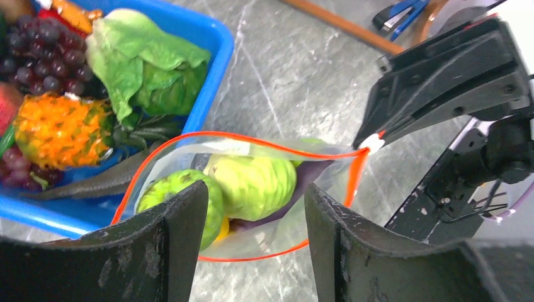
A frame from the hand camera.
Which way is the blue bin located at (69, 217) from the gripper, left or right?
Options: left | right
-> left
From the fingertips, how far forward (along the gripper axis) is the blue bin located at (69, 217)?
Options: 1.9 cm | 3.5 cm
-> 3.5 cm
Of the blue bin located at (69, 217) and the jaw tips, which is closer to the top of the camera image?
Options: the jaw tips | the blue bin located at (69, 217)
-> the jaw tips
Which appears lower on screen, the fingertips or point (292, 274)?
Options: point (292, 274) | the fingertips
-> point (292, 274)
